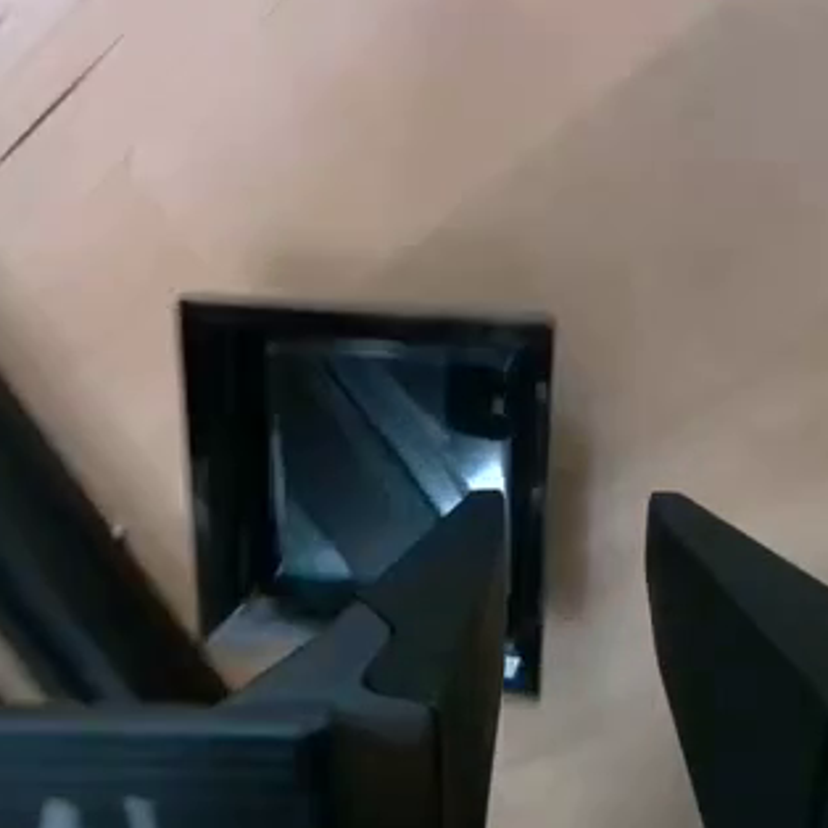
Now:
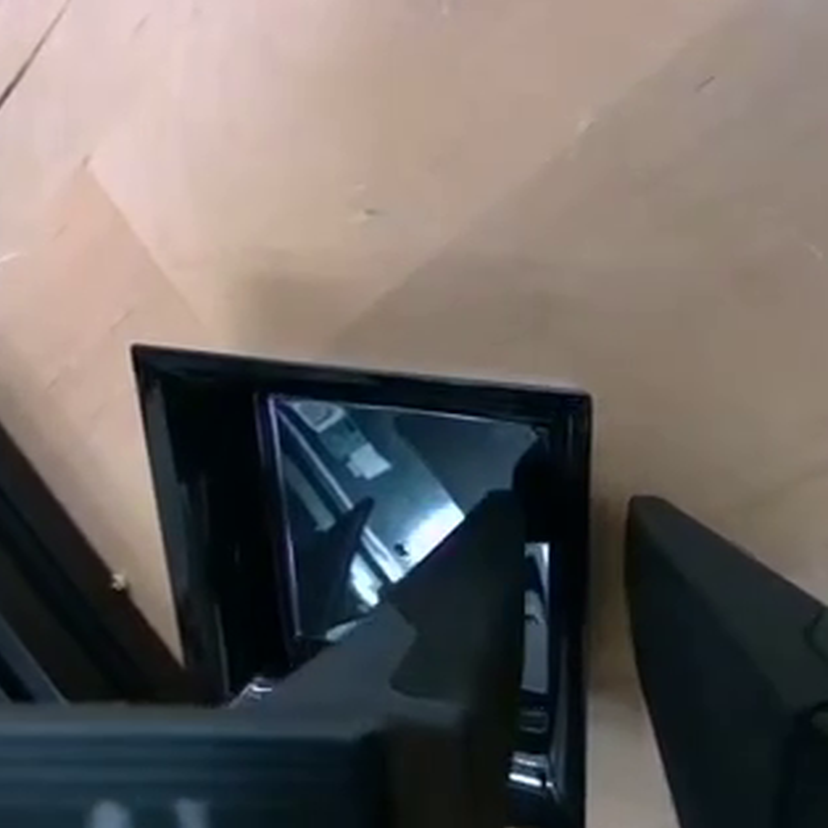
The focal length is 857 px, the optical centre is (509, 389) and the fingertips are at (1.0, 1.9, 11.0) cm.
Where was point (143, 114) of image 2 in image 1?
[186, 118]
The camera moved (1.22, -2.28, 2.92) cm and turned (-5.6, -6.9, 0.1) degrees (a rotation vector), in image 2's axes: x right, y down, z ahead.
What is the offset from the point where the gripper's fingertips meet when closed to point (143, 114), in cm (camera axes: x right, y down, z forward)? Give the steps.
Match in image 1: (186, 118)
Lens distortion: small
Without the rotation = (186, 118) rotated by (5.6, 6.9, -0.1) degrees = (290, 35)
Parallax in x = 290 - 143 = 147 px
Pixels from centre = 290 - 509 = -219 px
Depth = (focal length * move right - pixels from centre * move ahead) / parallax = (857 * 1.22 - (-219) * 2.92) / 147 = (1045.54 - (-639.48)) / 147 = 1685.02 / 147 = 11.5 cm
Right of the camera = (x - centre x) * depth / focal length = (143 - 509) * 11.5 / 857 = -4.9 cm
Down from the camera = (y - centre y) * depth / focal length = (114 - 389) * 11.5 / 857 = -3.7 cm
Offset = (right, down, depth) - fingertips = (-4.9, -3.7, 11.5) - (1.0, 1.9, 11.0) = (-5.9, -5.6, 0.5) cm
Between the fingers? no
